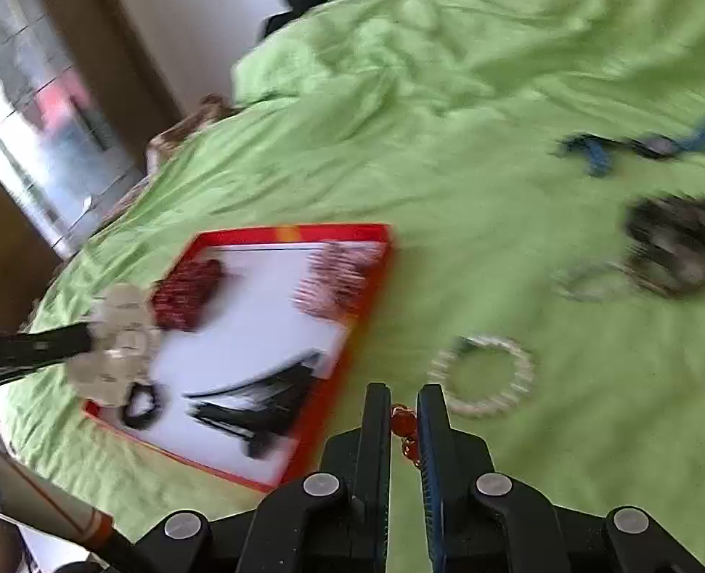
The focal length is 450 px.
> In this picture, how far from the camera is the green sheet seen at column 695, row 468?
18.9 centimeters
> is the dark scrunchie seen at column 681, row 236 further away than 60 centimeters from cam
(Y/N)
N
> I need to know if the spot at column 623, row 69 is closer than 100 centimeters to the camera. (Y/N)
Y
> How much distance lies between the tray seen at column 288, row 232 and the dark scrunchie seen at column 681, row 236, point to point?
38.1 centimeters
> Tell me the distance from the viewpoint to the tray seen at column 288, row 232.
48.2 centimeters
> What depth does the camera see the spot at column 508, row 31 at?
49.3 centimeters
> I'd like the distance from the camera to the spot at column 112, row 49.
105.7 centimeters
